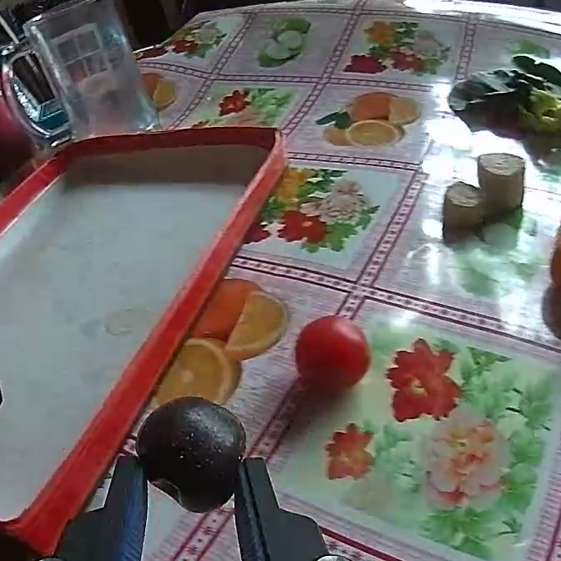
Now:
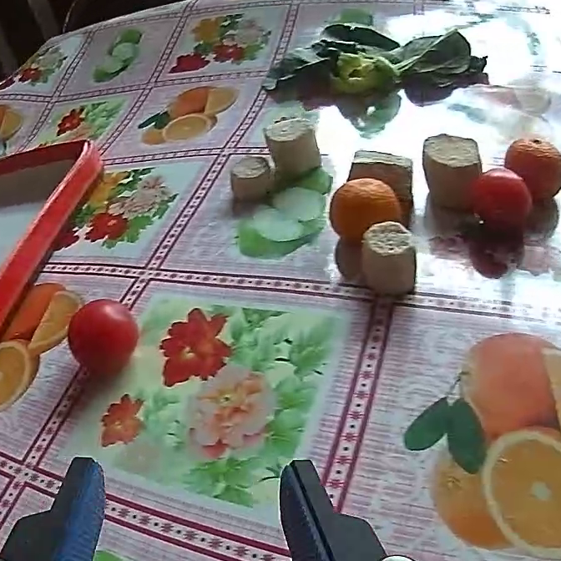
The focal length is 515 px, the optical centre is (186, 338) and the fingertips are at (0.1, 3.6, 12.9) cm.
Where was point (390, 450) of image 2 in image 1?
out of view
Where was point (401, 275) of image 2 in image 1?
out of view
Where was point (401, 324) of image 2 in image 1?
out of view
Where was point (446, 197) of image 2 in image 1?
out of view
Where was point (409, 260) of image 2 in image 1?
out of view
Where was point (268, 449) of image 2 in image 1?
[503, 502]
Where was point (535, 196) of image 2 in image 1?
out of view
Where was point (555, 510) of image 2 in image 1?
out of view
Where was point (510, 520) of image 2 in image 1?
out of view
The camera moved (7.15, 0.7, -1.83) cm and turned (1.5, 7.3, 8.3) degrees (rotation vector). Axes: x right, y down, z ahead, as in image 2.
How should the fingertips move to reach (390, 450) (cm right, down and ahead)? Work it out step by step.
In image 1: out of view, so can't triangulate
Depth by eye ≈ 16.6 cm
Right of the camera ≈ 7.1 cm
Down from the camera ≈ 3.9 cm
From the fingertips = (right, down, depth) - fingertips = (7.1, 3.9, 16.6) - (0.1, 3.6, 12.9) = (7.0, 0.3, 3.7) cm
Would the fingertips close on that exact spot? no
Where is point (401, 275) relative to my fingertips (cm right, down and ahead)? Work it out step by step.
In image 1: out of view, so can't triangulate
Depth by eye ≈ 20.1 cm
Right of the camera ≈ 9.0 cm
Down from the camera ≈ -2.6 cm
From the fingertips = (right, down, depth) - fingertips = (9.0, -2.6, 20.1) - (0.1, 3.6, 12.9) = (8.9, -6.2, 7.2) cm
Would the fingertips close on that exact spot? no
